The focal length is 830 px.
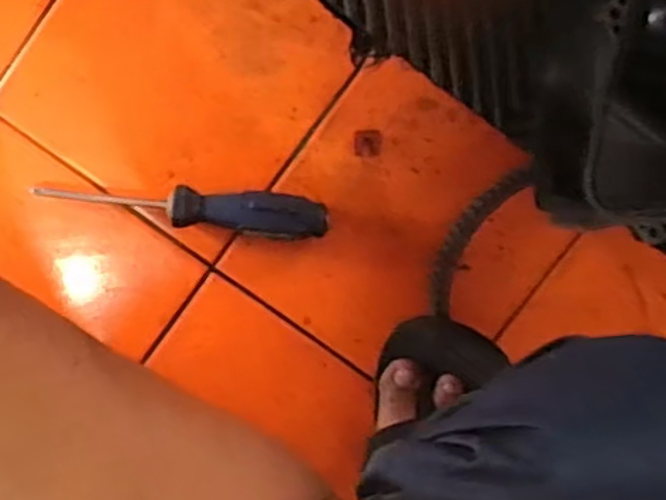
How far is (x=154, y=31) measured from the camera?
1.866 ft

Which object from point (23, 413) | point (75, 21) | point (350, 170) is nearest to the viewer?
point (23, 413)

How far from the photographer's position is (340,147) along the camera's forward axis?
610mm

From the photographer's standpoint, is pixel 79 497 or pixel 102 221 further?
pixel 102 221

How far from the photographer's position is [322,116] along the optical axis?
60.0 centimetres

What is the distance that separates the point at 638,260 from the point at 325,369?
0.242m

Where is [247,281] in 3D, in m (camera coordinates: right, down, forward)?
(-0.064, 0.024, 0.617)

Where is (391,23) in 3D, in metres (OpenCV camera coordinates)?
(0.041, -0.163, 0.606)

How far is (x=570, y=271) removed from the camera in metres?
0.697

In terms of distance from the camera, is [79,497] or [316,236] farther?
[316,236]

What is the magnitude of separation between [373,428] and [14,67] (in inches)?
14.80

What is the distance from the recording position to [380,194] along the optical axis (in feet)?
2.030

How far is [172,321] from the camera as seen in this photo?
61.2 cm

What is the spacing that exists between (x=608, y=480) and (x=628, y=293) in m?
0.409

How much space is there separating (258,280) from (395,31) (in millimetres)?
206

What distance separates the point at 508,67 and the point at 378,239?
0.502 ft

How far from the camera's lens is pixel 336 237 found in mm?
621

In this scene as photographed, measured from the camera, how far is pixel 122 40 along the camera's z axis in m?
0.565

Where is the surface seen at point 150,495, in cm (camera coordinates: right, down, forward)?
(-6.5, 8.7, 29.3)

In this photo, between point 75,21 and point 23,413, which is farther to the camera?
point 75,21

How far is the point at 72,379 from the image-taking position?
10.85 inches

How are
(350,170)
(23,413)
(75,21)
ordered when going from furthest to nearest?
(350,170) → (75,21) → (23,413)

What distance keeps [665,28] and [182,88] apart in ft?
1.061
